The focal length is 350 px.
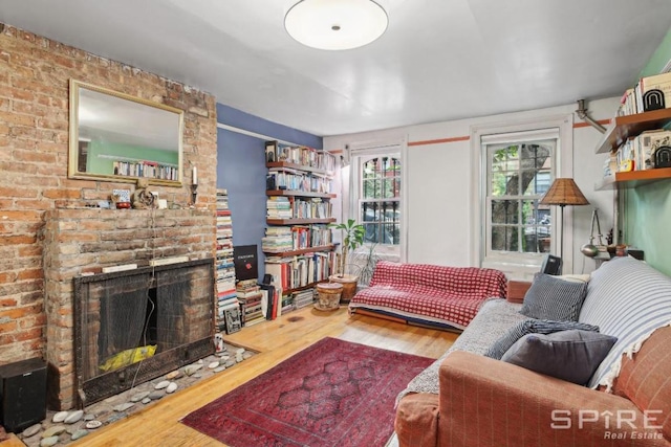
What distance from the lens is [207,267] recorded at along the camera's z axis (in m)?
3.11

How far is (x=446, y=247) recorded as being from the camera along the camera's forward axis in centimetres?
442

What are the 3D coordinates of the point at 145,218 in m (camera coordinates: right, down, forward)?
(-1.48, -0.04, 2.68)

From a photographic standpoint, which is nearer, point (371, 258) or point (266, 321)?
point (266, 321)

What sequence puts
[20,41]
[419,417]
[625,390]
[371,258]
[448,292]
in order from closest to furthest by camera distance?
[625,390] < [419,417] < [20,41] < [448,292] < [371,258]

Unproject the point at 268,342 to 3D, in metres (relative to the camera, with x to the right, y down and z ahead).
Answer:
(-0.63, 1.14, 3.29)

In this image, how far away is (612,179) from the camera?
2.18 metres

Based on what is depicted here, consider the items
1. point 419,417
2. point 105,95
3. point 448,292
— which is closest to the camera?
point 419,417

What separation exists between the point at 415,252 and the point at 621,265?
2549 millimetres

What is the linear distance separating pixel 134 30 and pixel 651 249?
3736 millimetres

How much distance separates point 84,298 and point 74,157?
99 cm

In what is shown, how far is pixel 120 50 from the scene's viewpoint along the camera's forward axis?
2477 millimetres

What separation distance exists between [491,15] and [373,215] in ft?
11.1

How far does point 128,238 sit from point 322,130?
3.07 m

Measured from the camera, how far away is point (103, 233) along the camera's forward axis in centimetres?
242

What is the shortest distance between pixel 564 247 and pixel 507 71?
6.79ft

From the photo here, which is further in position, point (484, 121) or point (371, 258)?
point (371, 258)

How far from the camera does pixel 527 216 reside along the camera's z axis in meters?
4.12

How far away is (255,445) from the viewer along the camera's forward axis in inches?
72.8

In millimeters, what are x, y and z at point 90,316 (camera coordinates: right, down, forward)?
(-1656, 631, 2338)

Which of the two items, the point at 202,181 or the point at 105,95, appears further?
the point at 202,181

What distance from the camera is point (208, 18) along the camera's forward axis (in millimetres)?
2033

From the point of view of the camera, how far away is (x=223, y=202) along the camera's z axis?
3676 millimetres
